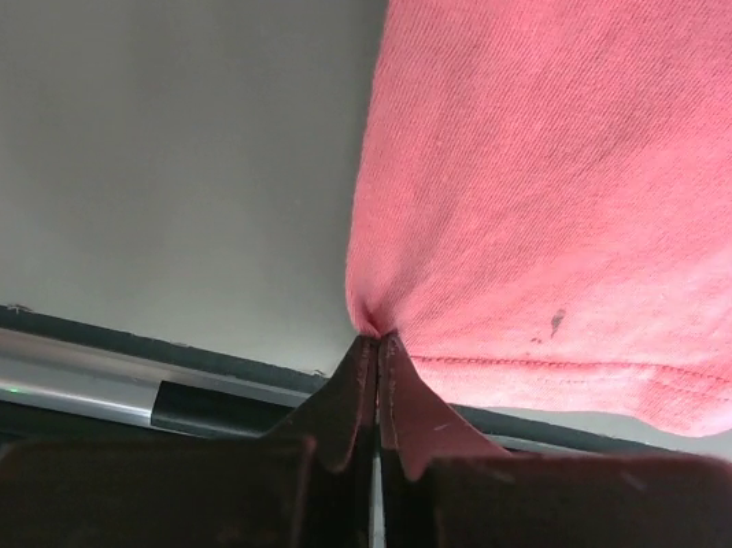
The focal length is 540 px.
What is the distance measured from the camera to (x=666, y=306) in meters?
0.138

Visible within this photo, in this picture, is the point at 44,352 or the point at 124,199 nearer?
the point at 124,199

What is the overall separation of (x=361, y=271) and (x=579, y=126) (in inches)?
2.29

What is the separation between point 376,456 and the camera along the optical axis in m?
0.087

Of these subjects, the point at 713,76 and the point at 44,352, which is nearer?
the point at 713,76

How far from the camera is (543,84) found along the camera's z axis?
0.323 feet

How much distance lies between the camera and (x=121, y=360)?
164 mm

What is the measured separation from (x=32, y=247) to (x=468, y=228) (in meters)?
0.105

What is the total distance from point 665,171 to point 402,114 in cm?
5.7

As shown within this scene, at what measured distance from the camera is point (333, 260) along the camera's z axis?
13.0 cm

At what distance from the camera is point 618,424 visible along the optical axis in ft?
0.596

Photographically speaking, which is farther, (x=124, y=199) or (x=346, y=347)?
(x=346, y=347)

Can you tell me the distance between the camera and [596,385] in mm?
160

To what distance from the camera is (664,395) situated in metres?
0.162

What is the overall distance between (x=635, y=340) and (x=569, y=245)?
0.145 ft

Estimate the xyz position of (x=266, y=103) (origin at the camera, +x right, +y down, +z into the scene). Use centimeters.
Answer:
(-1.9, -3.2, 10.1)

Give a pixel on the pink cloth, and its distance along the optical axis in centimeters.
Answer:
[587, 154], 10.9 centimeters

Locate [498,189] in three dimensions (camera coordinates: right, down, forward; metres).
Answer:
(0.028, -0.018, 0.114)
